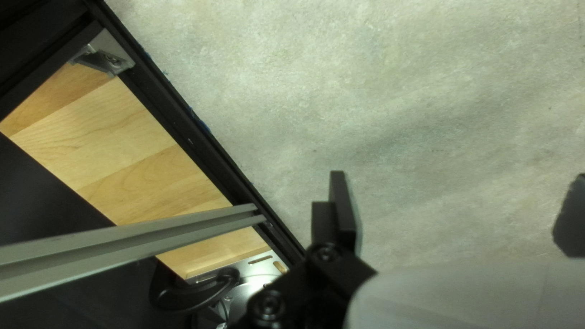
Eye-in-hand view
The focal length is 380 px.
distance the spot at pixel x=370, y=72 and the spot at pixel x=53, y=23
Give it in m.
I'd say 0.206 m.
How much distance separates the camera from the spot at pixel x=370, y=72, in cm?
Roughly 29.2 cm from the viewpoint.
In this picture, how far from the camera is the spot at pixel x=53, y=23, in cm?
Maybe 21.0 cm.
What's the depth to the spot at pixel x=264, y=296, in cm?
About 9.7 cm from the camera.
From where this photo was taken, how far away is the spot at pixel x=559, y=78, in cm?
29.6 cm, roughly.
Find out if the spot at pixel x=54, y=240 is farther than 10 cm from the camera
Yes
